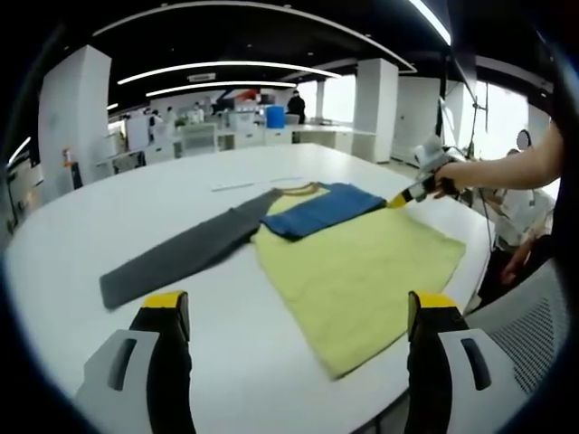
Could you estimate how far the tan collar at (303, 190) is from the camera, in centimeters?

50.5 centimeters.

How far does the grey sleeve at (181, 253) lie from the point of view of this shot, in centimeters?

26.5 centimeters.

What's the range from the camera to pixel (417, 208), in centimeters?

45.5 centimeters.

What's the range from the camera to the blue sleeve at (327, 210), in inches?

16.1 inches.

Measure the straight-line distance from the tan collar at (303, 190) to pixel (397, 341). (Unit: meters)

0.413 meters.

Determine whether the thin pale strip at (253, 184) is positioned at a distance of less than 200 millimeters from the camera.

Nope.

